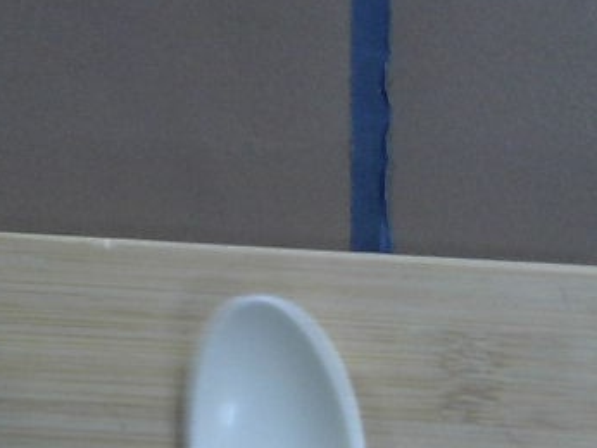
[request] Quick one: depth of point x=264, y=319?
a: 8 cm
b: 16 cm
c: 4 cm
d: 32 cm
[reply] b
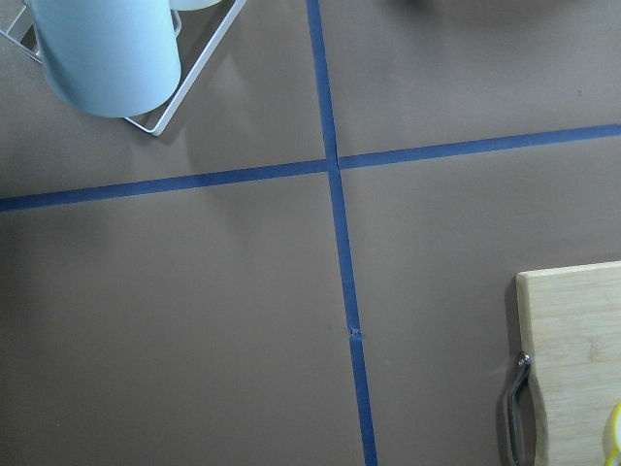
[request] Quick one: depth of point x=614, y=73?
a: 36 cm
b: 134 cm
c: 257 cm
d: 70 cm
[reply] a
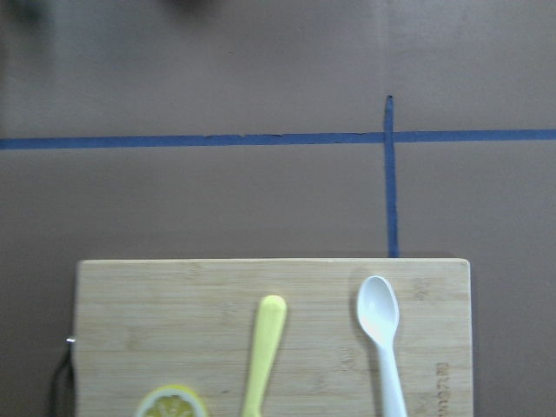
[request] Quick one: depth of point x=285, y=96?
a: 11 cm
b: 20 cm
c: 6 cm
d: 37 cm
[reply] d
